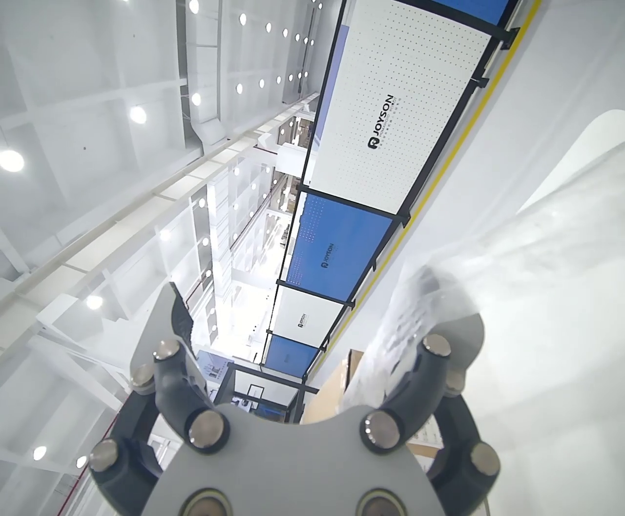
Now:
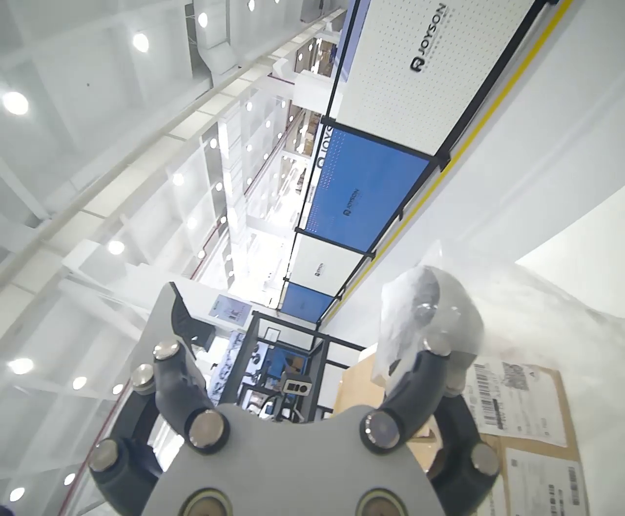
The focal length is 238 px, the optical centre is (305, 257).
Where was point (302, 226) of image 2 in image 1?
[284, 278]
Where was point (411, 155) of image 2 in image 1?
[377, 214]
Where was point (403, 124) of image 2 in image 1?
[367, 188]
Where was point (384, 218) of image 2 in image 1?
[359, 269]
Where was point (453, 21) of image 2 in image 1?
[400, 108]
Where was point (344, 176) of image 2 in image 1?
[320, 232]
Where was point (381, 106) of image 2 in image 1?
[347, 173]
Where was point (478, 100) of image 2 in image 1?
[428, 168]
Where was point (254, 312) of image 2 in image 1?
[227, 365]
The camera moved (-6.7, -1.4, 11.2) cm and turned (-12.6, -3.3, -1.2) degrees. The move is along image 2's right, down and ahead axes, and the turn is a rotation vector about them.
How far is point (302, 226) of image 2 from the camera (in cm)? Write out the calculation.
In image 1: (284, 278)
Lens distortion: small
Without the rotation = (284, 278) rotated by (12.6, 3.3, 1.2) degrees = (298, 225)
Disparity in x = 298 - 302 = -4 px, too small to triangulate
Depth by eye: about 273.0 cm
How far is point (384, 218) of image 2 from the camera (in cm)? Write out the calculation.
In image 1: (359, 269)
Lens distortion: small
Without the rotation = (359, 269) rotated by (12.6, 3.3, 1.2) degrees = (375, 217)
Disparity in x = 375 - 384 = -9 px, too small to triangulate
Depth by eye: about 239.7 cm
